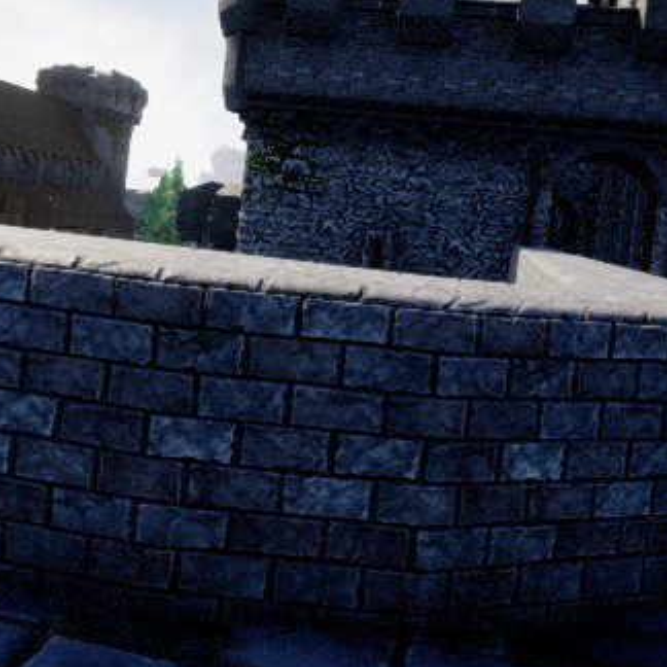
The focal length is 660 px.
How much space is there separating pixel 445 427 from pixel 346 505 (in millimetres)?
376

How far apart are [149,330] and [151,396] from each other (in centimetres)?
20

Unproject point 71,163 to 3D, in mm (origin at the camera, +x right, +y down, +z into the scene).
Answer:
(-23390, -15654, 59929)

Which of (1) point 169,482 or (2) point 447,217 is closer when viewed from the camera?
(1) point 169,482

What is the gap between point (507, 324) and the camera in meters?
2.01

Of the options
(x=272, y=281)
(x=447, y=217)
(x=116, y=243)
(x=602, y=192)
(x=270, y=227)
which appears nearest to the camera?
(x=272, y=281)

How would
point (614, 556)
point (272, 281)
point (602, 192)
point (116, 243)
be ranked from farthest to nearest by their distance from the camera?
point (602, 192), point (116, 243), point (614, 556), point (272, 281)

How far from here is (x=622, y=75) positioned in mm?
14961

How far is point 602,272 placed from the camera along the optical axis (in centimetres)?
490

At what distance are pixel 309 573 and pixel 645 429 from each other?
1180 millimetres

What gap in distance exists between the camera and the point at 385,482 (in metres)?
2.07

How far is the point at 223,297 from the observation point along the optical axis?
78.8 inches

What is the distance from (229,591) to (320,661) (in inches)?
13.3

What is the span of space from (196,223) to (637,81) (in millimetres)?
16104

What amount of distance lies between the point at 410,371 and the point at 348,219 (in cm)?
1603

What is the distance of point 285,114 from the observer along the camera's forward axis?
56.9ft

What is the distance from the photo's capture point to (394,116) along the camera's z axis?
1654cm

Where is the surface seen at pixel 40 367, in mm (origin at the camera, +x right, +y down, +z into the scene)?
(-884, 81, 2150)

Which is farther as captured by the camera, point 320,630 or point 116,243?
point 116,243

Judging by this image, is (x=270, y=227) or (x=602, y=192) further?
(x=602, y=192)

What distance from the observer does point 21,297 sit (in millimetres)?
2132

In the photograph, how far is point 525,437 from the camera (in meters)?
2.10

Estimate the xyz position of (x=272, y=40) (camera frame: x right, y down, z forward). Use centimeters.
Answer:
(-164, -796, 1696)
